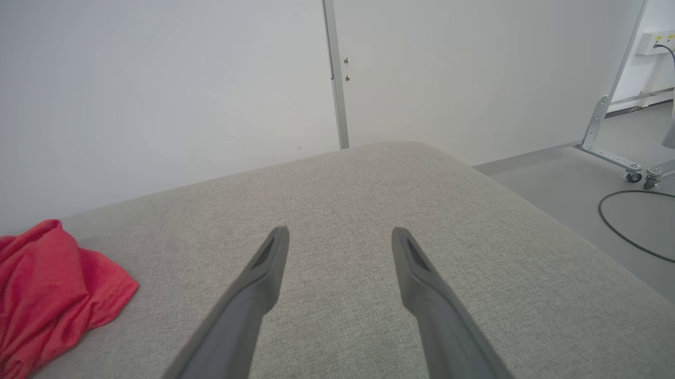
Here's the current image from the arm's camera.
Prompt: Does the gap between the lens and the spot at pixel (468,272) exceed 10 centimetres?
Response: Yes.

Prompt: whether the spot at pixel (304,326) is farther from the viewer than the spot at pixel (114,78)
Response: No.

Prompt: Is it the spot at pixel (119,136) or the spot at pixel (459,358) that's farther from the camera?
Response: The spot at pixel (119,136).

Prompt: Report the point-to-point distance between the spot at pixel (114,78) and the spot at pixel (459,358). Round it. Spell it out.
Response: Sixty-three centimetres.

